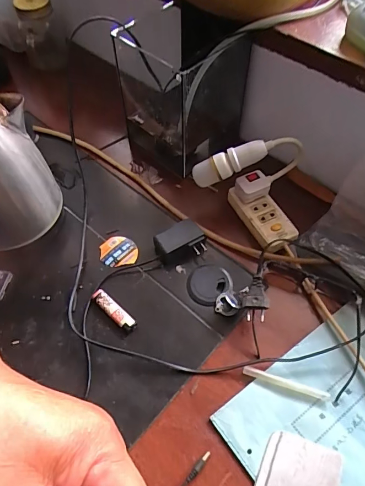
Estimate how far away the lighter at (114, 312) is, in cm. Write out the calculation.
Opposite edges: (94, 292), (133, 328)
Actual size ~ 7.3 cm
Size in the image = sqrt((133 - 94)**2 + (328 - 292)**2) = 53 px
Focal length ~ 370 px
Depth = focal length * actual size / size in the image = 370 * 7.3 / 53 = 51.0 cm
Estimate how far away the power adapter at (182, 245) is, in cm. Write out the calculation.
Opposite edges: (155, 253), (204, 232)
Actual size ~ 7.9 cm
Size in the image = sqrt((204 - 155)**2 + (253 - 232)**2) = 53 px
Depth = focal length * actual size / size in the image = 370 * 7.9 / 53 = 55.2 cm
